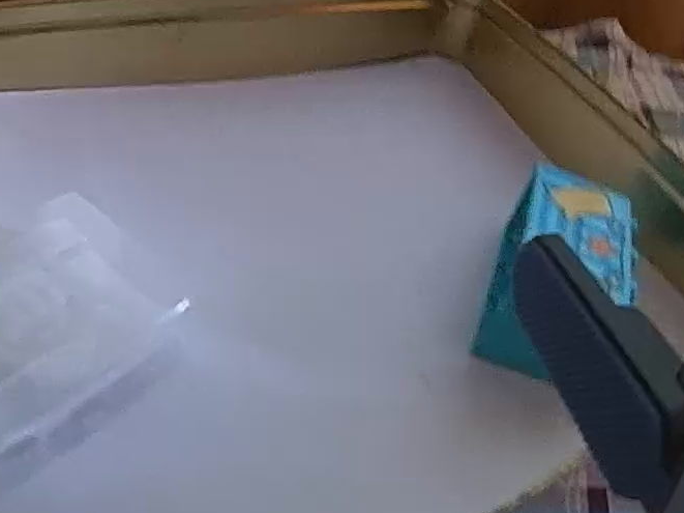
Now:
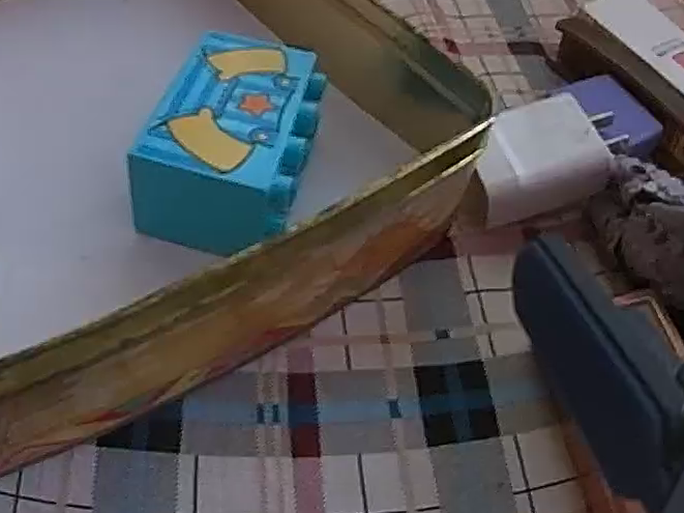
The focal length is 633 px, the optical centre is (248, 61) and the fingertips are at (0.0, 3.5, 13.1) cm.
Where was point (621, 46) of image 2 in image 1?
out of view
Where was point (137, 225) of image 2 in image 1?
[474, 349]
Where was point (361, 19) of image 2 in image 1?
[652, 167]
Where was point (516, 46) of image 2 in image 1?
out of view
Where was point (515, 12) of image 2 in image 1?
out of view
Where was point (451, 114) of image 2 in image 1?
out of view
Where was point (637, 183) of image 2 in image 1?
out of view
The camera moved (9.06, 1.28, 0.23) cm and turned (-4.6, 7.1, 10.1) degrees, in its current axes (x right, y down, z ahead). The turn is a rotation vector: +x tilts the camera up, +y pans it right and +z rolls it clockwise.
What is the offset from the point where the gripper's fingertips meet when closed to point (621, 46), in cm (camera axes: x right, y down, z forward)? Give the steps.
Same point in image 1: out of view, so can't triangulate
Depth ≈ 24.4 cm
Right of the camera ≈ 16.4 cm
Down from the camera ≈ -0.7 cm
Offset = (right, down, depth) − fingertips = (16.4, -0.7, 24.4) − (0.0, 3.5, 13.1) = (16.4, -4.2, 11.3) cm
Is that point where the fingertips would close? no
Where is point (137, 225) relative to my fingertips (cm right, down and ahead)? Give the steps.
Same point in image 1: (474, 349)
Lens distortion: too large to triangulate
Depth ≈ 17.5 cm
Right of the camera ≈ -3.2 cm
Down from the camera ≈ 4.7 cm
Offset = (right, down, depth) − fingertips = (-3.2, 4.7, 17.5) − (0.0, 3.5, 13.1) = (-3.2, 1.2, 4.4) cm
Is that point where the fingertips would close? no
